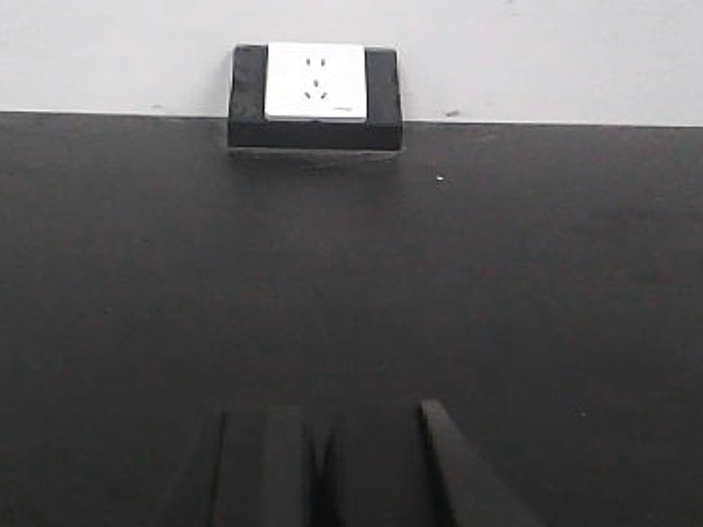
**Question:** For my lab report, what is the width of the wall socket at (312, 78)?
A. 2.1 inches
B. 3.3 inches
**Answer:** B. 3.3 inches

